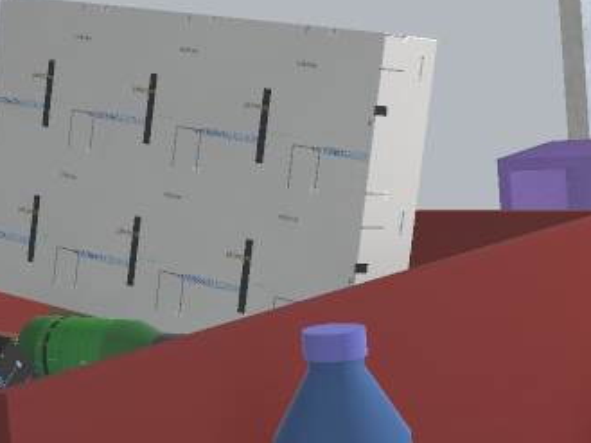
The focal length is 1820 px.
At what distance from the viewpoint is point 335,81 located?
1.030 m

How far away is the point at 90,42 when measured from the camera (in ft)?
3.752

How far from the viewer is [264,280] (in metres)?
1.061

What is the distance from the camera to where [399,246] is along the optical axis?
1.054 meters

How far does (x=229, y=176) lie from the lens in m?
1.077

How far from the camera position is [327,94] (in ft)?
3.391

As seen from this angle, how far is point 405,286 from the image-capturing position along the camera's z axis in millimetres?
1019

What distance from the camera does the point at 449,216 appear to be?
4.303 ft

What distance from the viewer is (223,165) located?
107.9 cm
